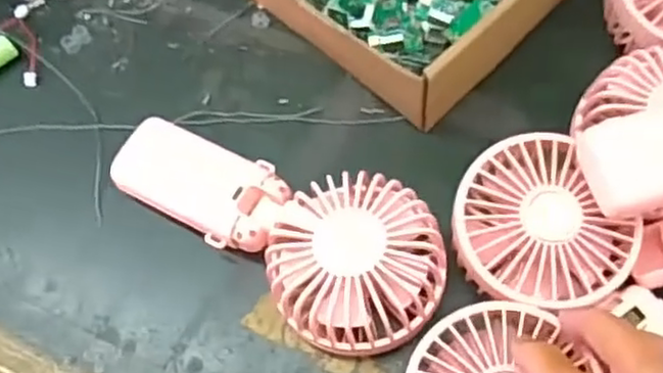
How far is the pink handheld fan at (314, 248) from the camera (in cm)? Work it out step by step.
Edges: (150, 118), (415, 337)
Actual size ≈ 17.8 cm
Size in the image = sqrt((415 - 150)^2 + (337 - 118)^2) = 344 px
Focal length ≈ 690 px
Depth = focal length * actual size / size in the image = 690 * 17.8 / 344 = 35.7 cm
